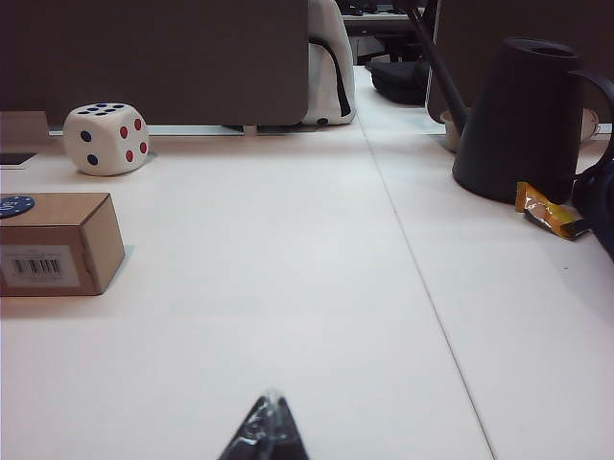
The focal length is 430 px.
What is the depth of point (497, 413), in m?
0.267
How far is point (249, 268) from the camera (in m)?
0.402
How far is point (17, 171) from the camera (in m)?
0.610
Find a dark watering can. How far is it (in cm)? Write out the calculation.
Location: (519, 133)
Edges: (476, 193), (521, 37)
Size in pixels = √((521 − 476)² + (193 − 37)²) = 162 px
True size ≈ 18.3 cm
Distance = focal length × true size ÷ size in pixels = 430 × 18.3 ÷ 162 = 48.6 cm
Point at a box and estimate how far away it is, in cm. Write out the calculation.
Location: (62, 246)
Edges: (62, 194), (62, 295)
Size in pixels = 295 − 194 = 101 px
True size ≈ 8.8 cm
Distance = focal length × true size ÷ size in pixels = 430 × 8.8 ÷ 101 = 37.5 cm
